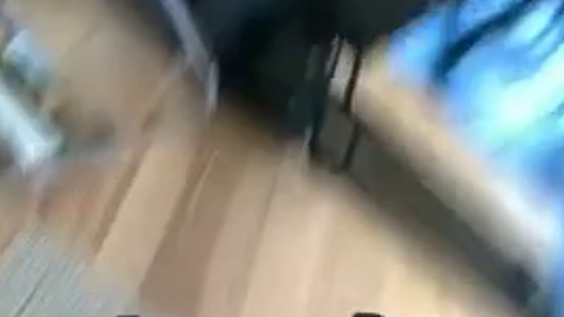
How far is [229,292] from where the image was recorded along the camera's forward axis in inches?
17.14

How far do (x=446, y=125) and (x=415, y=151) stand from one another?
8.8 cm

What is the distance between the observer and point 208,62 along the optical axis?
50.5cm

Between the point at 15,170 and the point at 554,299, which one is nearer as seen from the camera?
the point at 15,170

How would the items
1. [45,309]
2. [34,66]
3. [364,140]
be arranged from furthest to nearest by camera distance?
[364,140] → [34,66] → [45,309]

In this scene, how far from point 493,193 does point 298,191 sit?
0.964 feet

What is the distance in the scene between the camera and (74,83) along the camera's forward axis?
16.44 inches

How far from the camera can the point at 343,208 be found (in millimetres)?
558

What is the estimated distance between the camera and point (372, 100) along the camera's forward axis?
0.65 meters

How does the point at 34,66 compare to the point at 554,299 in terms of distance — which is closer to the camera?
the point at 34,66

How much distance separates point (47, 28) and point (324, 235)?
9.81 inches

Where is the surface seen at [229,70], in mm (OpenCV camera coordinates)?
(-40, -63, 512)

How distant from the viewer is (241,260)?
45.5 cm

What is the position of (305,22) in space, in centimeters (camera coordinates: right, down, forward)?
(1.3, -9.0, 47.5)

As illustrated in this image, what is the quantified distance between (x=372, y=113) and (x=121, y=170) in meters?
0.29

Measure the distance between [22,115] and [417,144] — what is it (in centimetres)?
39.6

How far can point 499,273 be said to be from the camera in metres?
0.68

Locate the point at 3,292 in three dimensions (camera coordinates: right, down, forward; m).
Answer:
(-0.140, 0.067, 0.326)

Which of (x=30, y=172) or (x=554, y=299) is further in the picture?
(x=554, y=299)

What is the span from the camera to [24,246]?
34.5 centimetres

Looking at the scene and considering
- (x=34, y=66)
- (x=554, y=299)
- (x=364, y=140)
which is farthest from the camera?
(x=554, y=299)

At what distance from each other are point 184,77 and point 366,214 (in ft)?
0.63

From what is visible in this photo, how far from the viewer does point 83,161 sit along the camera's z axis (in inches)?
15.62
